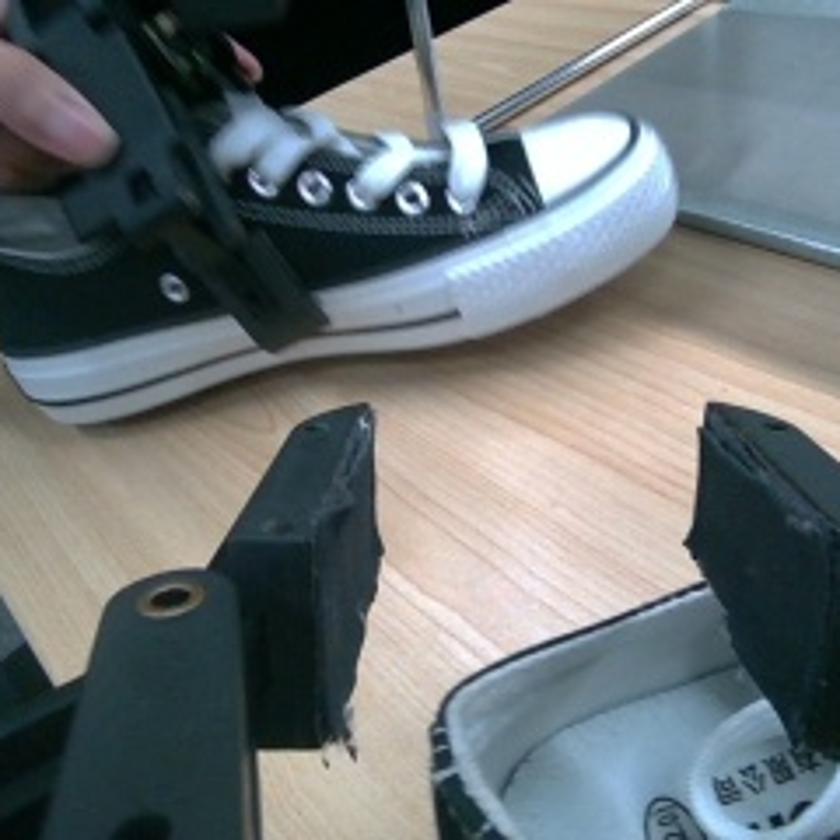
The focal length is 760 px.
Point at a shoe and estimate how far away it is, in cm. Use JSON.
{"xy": [449, 236], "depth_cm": 25.0}
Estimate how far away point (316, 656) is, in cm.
7.4
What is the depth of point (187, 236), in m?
0.221
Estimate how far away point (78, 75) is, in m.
0.211
